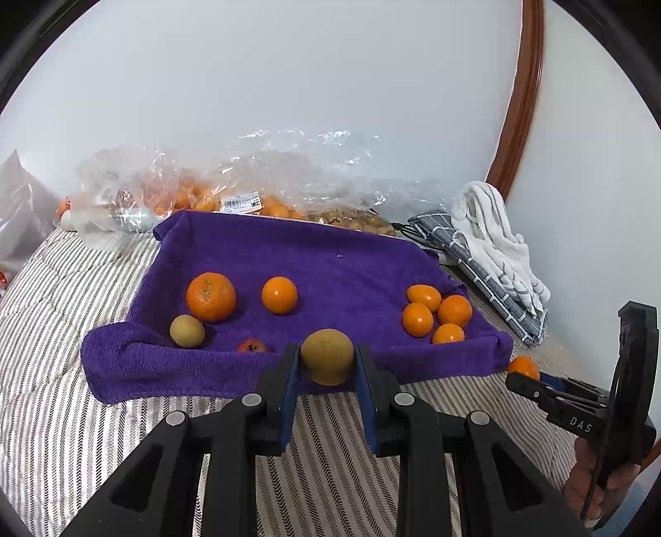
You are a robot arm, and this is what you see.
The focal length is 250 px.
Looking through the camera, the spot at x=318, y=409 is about 16.0cm away.
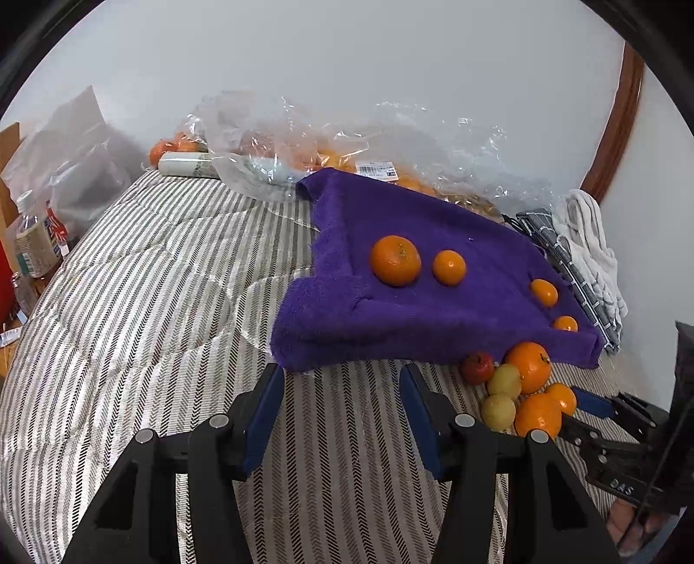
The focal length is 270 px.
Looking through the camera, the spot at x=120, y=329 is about 12.0cm away.
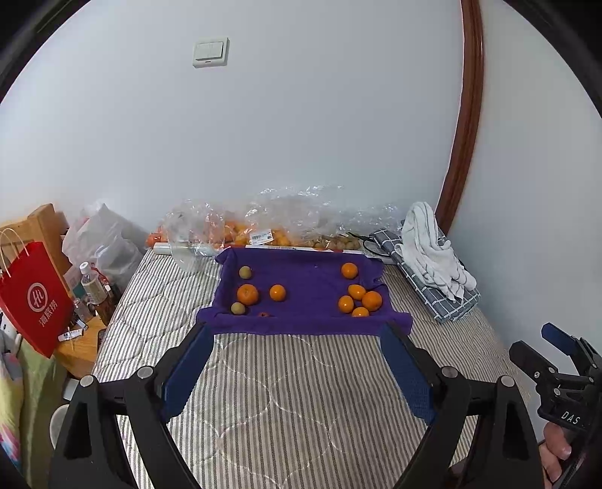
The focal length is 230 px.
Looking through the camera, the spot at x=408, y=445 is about 23.4cm away.
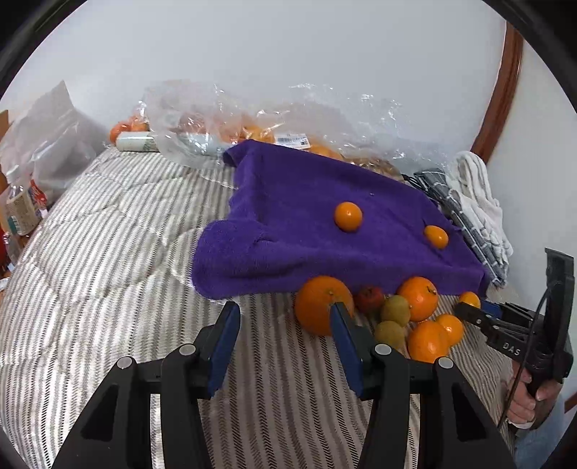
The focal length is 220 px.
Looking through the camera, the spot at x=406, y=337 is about 16.1cm away.
